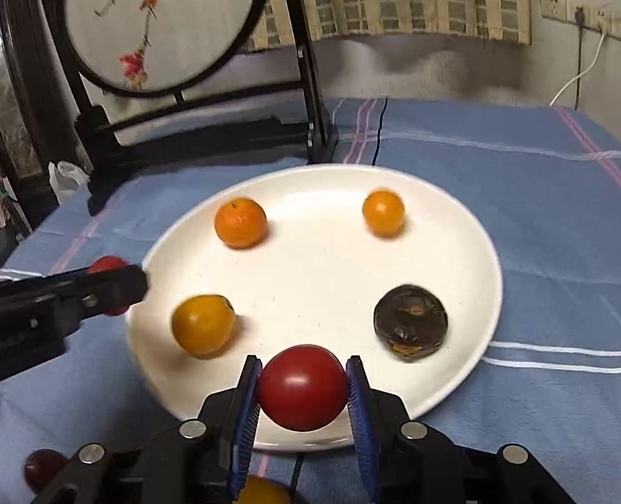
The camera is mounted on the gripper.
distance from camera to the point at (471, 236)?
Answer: about 0.223m
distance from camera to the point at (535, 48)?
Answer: about 0.710m
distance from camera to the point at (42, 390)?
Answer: about 0.204m
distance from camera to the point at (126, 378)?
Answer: about 0.208m
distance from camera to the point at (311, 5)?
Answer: about 0.738m
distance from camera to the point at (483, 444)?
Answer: about 0.141m
